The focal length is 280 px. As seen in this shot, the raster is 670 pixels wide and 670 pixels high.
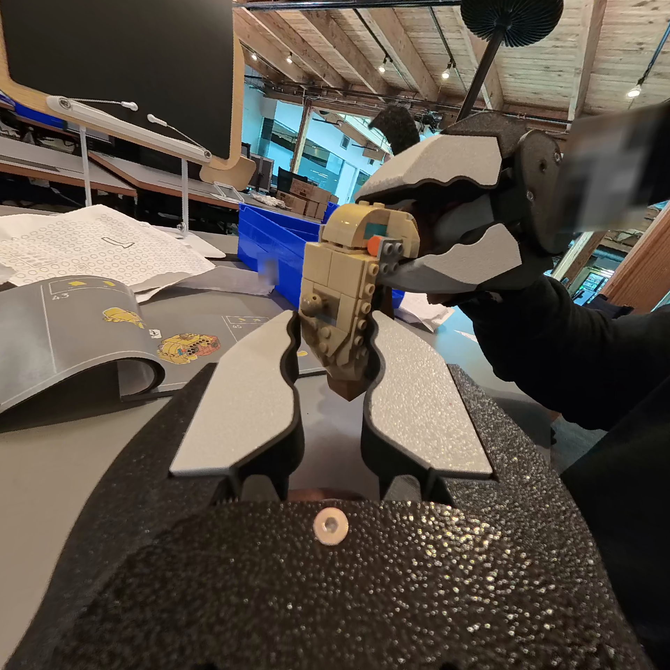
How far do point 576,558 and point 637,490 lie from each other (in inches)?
9.07

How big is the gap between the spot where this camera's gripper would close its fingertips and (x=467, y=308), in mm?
190

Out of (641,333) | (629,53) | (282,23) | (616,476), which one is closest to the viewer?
(616,476)

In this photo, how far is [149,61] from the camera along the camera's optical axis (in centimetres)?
43.4

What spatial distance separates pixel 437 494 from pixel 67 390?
0.240m

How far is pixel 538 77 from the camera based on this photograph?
3.965 m

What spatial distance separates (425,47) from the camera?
166.93 inches

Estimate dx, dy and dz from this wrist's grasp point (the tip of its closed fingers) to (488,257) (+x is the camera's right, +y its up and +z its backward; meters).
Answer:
(0.082, 0.031, -0.007)

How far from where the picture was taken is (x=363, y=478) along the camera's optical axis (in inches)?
8.15

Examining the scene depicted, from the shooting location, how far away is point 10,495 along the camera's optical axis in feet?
0.437

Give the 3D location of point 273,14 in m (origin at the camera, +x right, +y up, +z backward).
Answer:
(-1.001, 5.187, -4.544)

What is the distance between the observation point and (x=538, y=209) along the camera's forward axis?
16.1 cm

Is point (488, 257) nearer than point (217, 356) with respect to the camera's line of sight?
Yes

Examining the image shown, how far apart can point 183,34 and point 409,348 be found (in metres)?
0.665

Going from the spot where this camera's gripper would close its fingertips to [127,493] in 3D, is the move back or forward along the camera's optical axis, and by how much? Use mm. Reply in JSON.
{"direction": "back", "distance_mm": 86}

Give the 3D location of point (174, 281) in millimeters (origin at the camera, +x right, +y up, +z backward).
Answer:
(-198, 67, -347)

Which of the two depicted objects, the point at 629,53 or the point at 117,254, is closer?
the point at 117,254

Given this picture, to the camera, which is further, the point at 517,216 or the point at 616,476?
the point at 616,476

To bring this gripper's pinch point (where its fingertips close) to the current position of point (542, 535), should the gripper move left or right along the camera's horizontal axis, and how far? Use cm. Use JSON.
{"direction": "right", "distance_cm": 3.9}

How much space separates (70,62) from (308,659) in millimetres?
638

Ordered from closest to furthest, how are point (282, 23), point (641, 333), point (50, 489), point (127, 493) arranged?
1. point (127, 493)
2. point (50, 489)
3. point (641, 333)
4. point (282, 23)

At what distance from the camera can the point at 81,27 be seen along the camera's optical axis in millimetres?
376

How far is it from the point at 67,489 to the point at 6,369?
9.0 cm

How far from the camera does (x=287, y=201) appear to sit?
8.573ft

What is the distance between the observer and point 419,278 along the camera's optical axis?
0.439ft

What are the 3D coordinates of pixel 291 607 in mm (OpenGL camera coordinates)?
(-6, -39, -40)

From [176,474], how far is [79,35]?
2.025 ft
